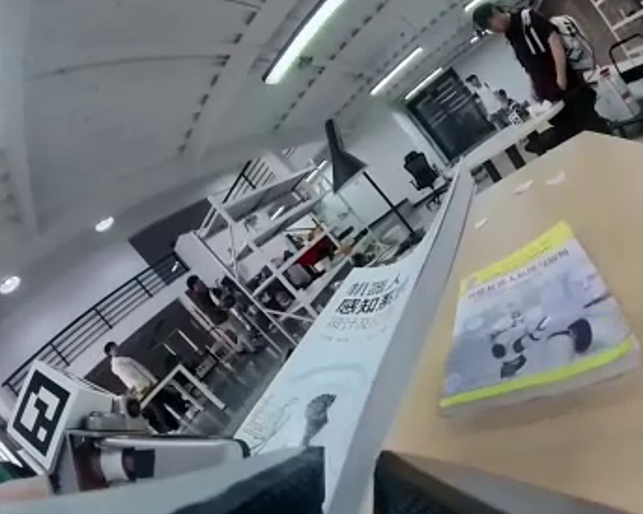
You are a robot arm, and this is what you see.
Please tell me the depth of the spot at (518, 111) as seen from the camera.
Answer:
~168.2 cm.
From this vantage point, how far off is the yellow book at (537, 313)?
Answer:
~24.1 cm.
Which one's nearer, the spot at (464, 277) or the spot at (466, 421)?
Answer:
The spot at (466, 421).
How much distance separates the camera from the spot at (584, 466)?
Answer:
~10.5 cm.
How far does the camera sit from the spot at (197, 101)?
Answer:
~274.6 cm.
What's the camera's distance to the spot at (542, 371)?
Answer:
~18.2 cm.
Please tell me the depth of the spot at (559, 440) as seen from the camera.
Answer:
~13.3 cm.
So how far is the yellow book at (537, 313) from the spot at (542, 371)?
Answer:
~8.0 cm.
